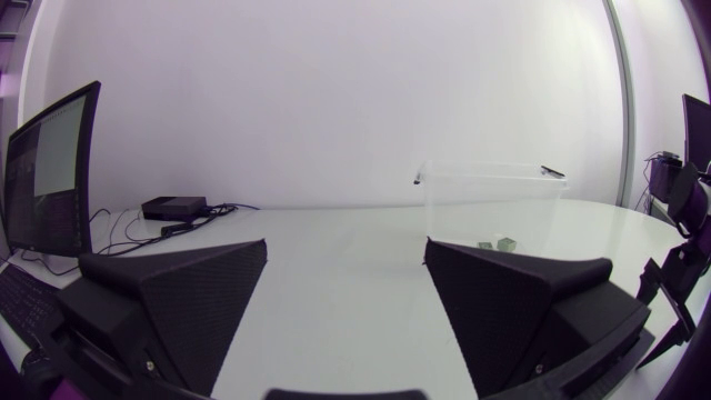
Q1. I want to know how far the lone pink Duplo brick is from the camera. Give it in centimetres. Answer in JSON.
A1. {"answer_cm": null}

